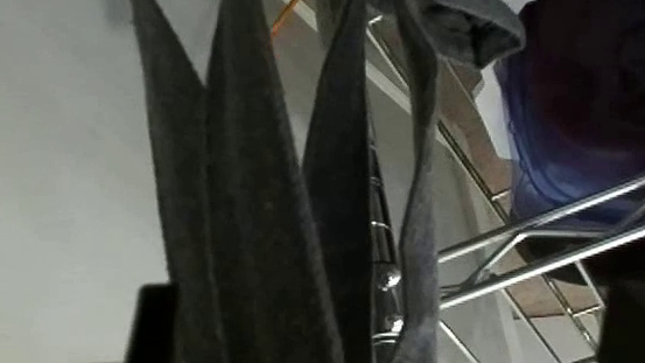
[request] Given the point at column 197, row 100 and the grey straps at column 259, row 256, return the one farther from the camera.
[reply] point at column 197, row 100
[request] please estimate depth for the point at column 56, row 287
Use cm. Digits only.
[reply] 66.4
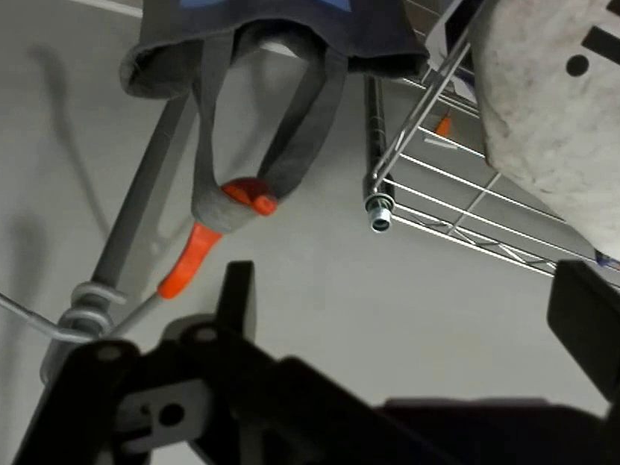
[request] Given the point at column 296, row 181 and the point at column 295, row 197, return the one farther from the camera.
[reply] point at column 295, row 197
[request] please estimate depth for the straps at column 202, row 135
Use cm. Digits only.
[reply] 39.5
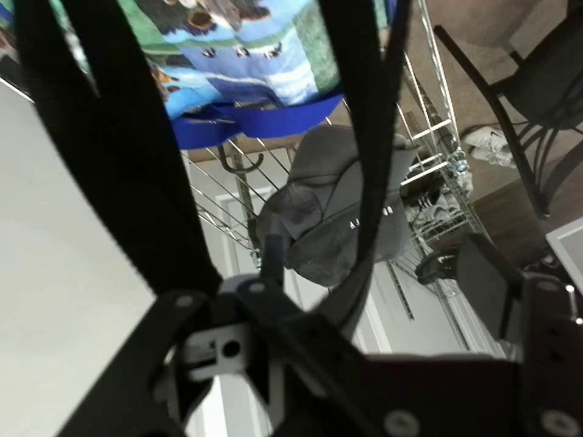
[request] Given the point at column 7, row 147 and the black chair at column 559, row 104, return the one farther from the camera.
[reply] black chair at column 559, row 104
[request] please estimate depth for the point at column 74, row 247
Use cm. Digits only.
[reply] 69.2
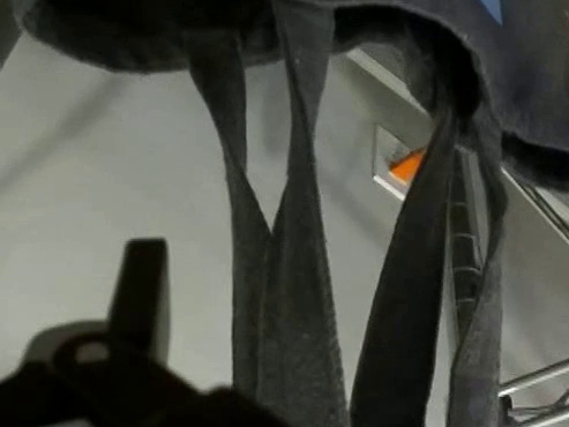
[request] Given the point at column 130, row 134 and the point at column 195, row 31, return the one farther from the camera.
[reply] point at column 130, row 134
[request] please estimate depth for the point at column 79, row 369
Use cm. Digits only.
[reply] 11.2
